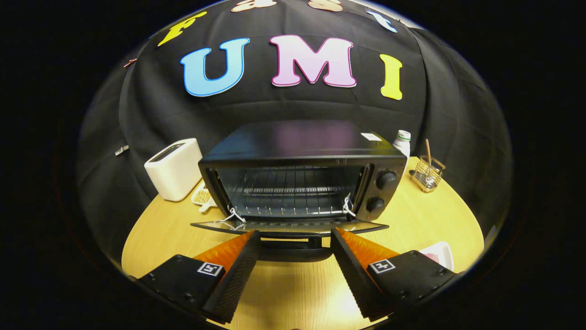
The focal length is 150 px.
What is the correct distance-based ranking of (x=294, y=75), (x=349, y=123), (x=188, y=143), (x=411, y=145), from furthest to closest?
(x=411, y=145), (x=294, y=75), (x=188, y=143), (x=349, y=123)

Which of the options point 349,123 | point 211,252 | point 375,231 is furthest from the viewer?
point 349,123

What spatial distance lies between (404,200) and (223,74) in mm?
813

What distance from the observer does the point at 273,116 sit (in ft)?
1.92

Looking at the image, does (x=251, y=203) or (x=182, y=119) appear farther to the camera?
(x=182, y=119)

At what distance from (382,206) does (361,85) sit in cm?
60.4

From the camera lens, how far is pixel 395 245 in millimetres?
217

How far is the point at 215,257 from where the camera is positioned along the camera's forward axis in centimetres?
8.0

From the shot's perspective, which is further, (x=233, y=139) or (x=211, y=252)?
(x=233, y=139)

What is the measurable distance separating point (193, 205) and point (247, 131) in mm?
291

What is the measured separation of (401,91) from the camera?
0.56 m

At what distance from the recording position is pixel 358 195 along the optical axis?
0.25 meters

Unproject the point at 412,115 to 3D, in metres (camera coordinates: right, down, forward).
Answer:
(0.702, -0.347, 0.639)

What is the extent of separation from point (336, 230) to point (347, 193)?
0.17 metres

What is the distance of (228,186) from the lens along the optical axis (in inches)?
10.02

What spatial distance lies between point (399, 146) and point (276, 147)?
12.69 inches

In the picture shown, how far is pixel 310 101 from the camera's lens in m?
0.57

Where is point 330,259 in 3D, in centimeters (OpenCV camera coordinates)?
(6.9, 19.8, 21.9)

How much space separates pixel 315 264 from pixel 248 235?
17.5 centimetres

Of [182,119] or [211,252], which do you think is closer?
[211,252]

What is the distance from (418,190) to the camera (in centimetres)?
36.1

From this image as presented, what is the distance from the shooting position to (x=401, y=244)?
0.709ft

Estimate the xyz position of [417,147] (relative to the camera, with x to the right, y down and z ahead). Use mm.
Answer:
(849, -150, 769)
